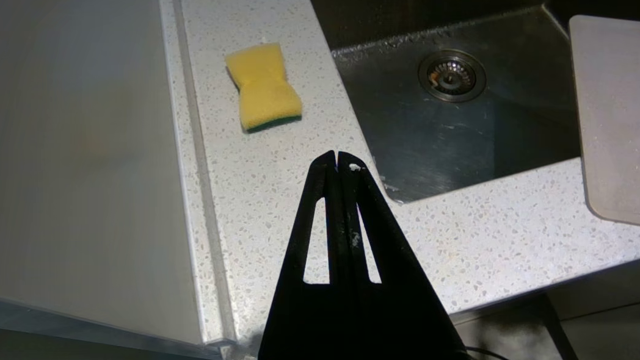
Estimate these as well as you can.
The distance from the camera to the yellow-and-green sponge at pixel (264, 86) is 39.1 centimeters.
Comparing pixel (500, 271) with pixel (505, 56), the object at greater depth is pixel (505, 56).
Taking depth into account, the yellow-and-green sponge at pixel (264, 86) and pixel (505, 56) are 49.7 centimeters apart.
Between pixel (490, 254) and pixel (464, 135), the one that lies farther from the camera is pixel (464, 135).
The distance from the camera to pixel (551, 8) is 70.9 centimeters.
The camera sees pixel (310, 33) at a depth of 44.9 centimeters.
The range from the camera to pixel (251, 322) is 29.6 centimeters.
